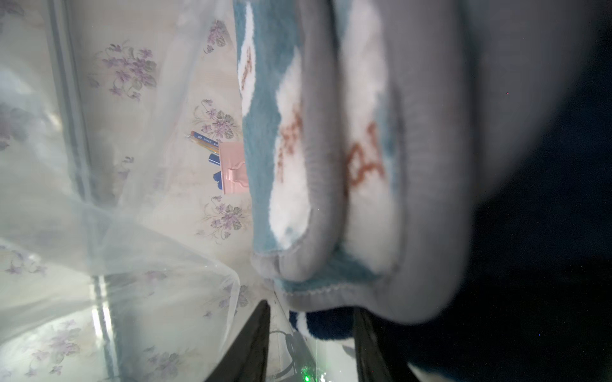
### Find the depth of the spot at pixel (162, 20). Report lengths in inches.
~19.7 in

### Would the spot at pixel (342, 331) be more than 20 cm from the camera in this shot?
No

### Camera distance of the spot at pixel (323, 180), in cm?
~5.3 cm

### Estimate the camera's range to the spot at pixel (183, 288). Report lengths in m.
~0.551 m

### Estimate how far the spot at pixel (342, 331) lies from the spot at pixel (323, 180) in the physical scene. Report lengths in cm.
~7.2 cm

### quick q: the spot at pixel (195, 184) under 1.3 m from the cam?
Yes

